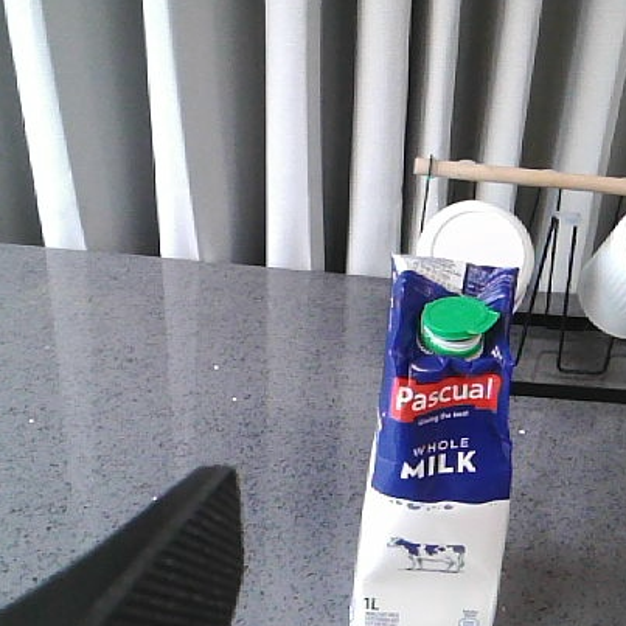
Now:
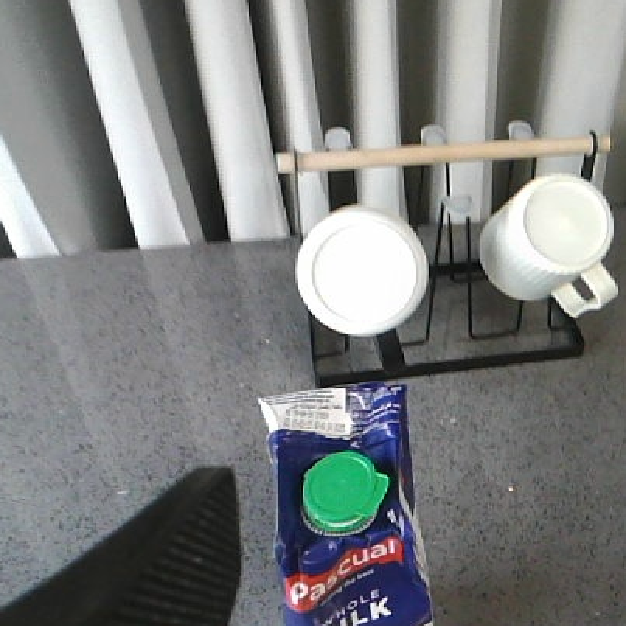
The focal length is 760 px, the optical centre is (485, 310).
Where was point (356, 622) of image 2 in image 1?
[442, 468]
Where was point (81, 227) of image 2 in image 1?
[223, 238]
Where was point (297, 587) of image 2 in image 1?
[403, 392]
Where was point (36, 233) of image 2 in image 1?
[187, 238]
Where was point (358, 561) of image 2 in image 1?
[457, 395]
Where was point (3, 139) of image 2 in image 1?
[187, 145]
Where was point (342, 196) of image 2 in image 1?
hidden
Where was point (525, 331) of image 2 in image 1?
[612, 377]
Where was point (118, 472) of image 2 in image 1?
[220, 416]
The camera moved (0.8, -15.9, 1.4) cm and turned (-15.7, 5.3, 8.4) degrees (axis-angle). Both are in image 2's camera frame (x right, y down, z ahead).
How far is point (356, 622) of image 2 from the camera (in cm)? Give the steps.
Same point in image 1: (442, 468)
Lens distortion: small
Corrected for the turn = (442, 468) rotated by (15.7, -5.3, -8.4) degrees = (380, 268)
Shift in y = 268 - 622 = -354 px
Pixels from centre = 268 - 310 = -42 px
Depth = (focal length · move down - pixels from centre · move ahead) / shift = (760 · (-15.9) - (-42) · 1.4) / (-354) = (-12084 - (-58.8)) / (-354) = -12025.2 / (-354) = 34.0 cm
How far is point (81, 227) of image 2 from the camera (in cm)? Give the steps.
Same point in image 1: (223, 238)
Lens distortion: small
Corrected for the turn = (223, 238) rotated by (15.7, -5.3, -8.4) degrees = (98, 60)
Shift in y = 60 - 227 = -167 px
Pixels from centre = 60 - 310 = -250 px
Depth = (focal length · move down - pixels from centre · move ahead) / shift = (760 · (-15.9) - (-250) · 1.4) / (-167) = (-12084 - (-350)) / (-167) = -11734 / (-167) = 70.3 cm
